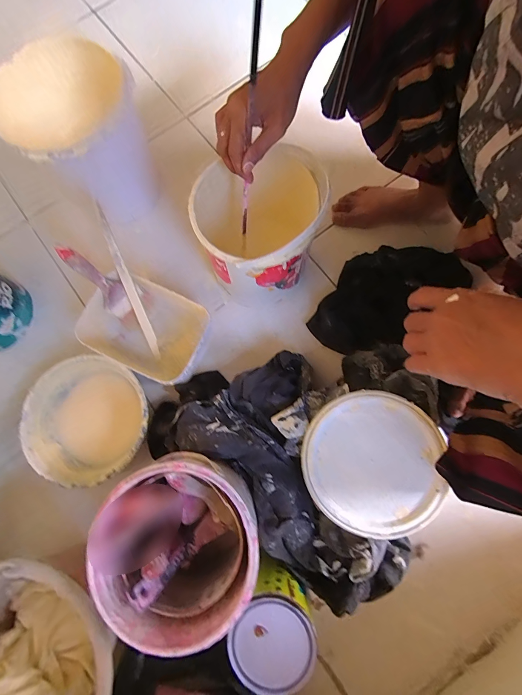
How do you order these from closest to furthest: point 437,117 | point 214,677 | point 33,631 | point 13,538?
point 437,117, point 214,677, point 33,631, point 13,538

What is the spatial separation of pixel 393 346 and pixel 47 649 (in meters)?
0.625

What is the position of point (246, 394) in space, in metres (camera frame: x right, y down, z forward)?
(-0.021, 0.068, 0.439)

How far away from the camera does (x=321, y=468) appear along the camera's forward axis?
0.404 m

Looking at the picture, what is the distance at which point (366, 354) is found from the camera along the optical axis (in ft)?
1.696

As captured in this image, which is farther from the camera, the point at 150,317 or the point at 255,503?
the point at 150,317

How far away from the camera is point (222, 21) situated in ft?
2.712

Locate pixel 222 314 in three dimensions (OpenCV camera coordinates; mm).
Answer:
(-71, -61, 573)

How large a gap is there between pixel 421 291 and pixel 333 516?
11.72 inches

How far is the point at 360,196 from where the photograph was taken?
1.925 ft

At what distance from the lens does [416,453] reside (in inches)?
15.34

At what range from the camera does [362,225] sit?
0.584 meters

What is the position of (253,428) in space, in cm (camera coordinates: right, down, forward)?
(-1.0, 11.1, 42.0)

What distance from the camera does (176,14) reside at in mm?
780

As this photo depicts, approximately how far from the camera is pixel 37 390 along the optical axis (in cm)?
49.6

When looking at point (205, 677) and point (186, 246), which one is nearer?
point (205, 677)

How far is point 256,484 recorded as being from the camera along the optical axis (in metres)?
0.412

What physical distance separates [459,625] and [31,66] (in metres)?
1.059

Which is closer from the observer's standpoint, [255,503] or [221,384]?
[255,503]

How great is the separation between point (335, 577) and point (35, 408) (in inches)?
20.28

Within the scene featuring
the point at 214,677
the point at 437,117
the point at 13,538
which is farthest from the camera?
the point at 13,538

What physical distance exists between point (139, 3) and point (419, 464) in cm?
117.0

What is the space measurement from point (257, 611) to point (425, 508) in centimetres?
23.7
